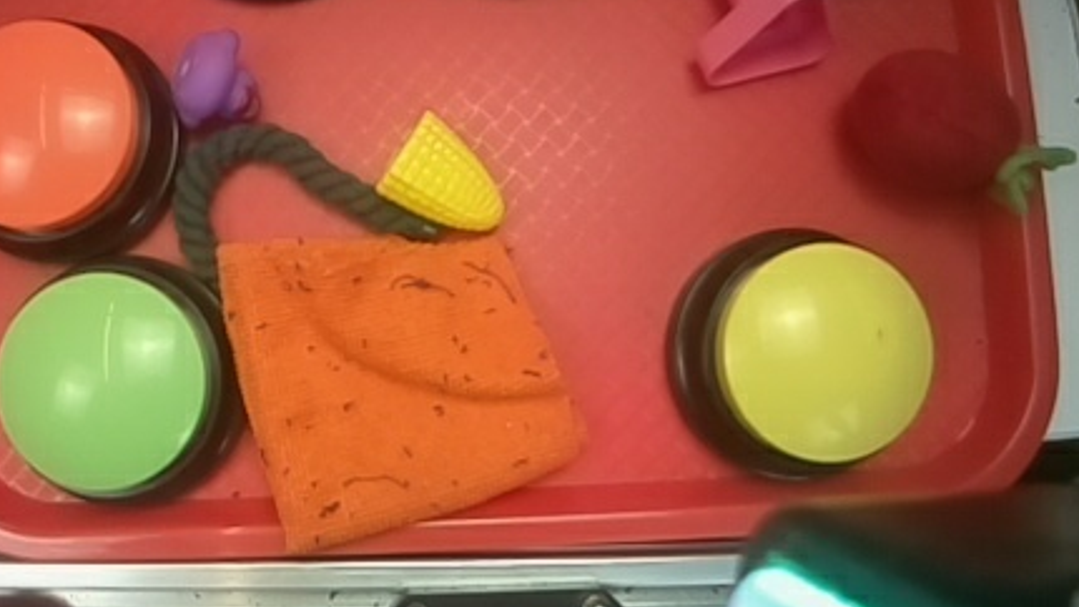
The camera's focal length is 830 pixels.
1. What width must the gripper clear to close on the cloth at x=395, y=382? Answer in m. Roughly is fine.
0.10 metres
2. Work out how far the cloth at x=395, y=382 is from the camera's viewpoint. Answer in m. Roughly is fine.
0.27 metres
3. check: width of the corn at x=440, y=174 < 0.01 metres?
no
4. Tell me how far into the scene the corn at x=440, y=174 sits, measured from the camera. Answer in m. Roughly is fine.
0.27 metres
